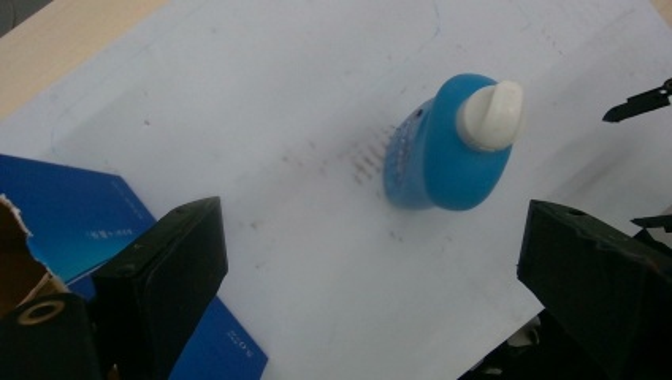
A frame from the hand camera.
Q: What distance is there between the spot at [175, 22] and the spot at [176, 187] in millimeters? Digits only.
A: 175
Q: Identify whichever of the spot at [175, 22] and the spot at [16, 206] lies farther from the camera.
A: spot at [175, 22]
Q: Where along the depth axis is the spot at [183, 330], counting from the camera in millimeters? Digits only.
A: 76
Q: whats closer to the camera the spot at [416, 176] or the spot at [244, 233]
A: spot at [416, 176]
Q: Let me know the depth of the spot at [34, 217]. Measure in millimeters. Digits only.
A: 210
